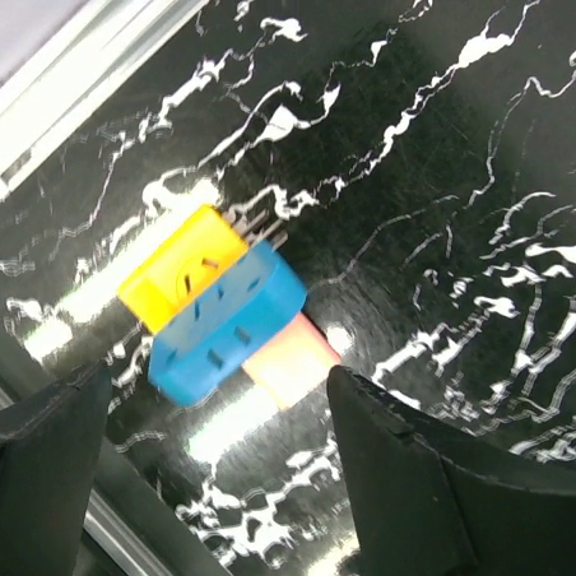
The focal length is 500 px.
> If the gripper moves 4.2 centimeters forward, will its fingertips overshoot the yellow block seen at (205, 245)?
no
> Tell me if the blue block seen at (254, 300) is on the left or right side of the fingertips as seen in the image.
right
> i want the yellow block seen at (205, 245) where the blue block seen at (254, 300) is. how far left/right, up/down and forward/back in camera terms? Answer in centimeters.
right: 1.8 centimeters, down: 2.5 centimeters and back: 5.4 centimeters
